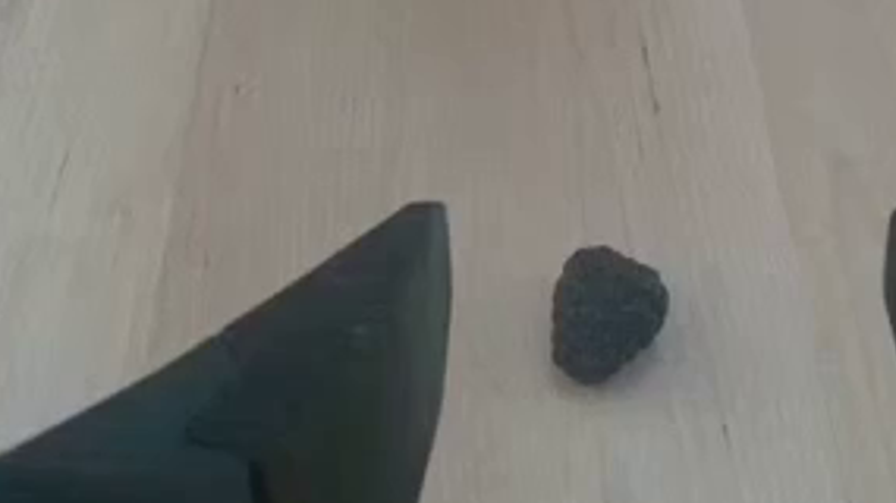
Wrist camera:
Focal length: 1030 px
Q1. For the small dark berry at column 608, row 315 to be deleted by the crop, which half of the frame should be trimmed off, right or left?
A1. right

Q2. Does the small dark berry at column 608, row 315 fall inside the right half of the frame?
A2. yes

